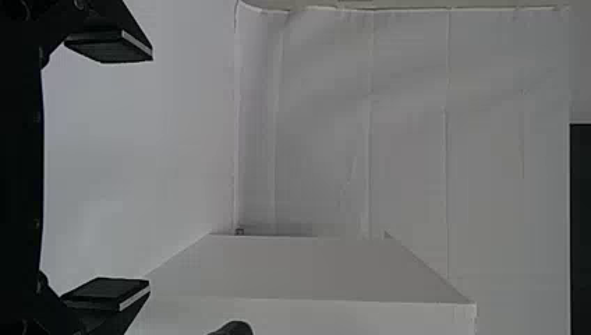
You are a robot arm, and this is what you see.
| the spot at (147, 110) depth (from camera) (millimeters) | 416 |
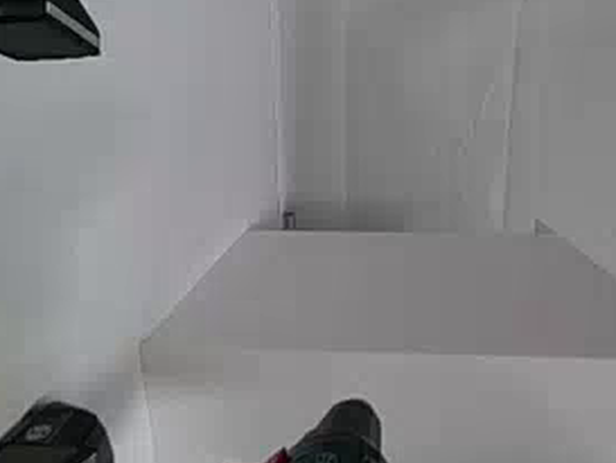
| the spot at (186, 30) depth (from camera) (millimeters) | 458 |
